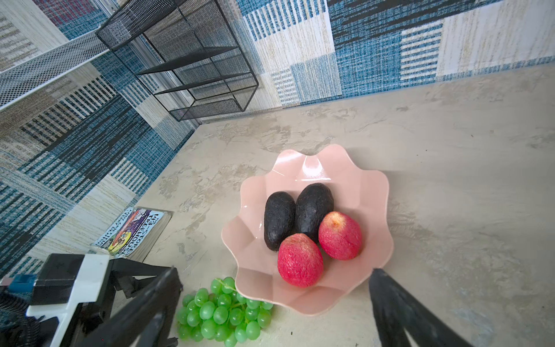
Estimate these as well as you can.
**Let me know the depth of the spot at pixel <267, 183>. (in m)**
0.380 m

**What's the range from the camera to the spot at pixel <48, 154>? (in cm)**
52.2 cm

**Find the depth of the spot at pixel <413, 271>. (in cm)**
24.1 cm

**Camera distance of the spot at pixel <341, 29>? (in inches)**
17.9 in

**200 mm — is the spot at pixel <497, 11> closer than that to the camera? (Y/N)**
N

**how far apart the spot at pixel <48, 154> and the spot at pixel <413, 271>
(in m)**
0.844 m

